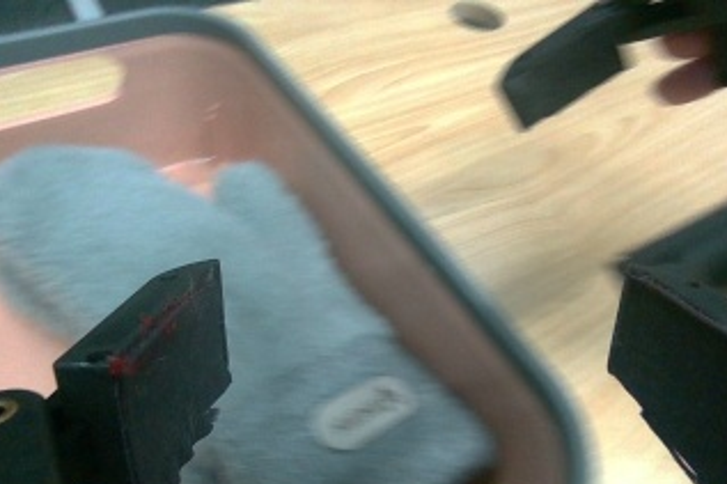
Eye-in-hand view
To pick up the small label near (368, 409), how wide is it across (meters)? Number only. 0.017
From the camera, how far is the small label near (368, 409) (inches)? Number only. 6.3
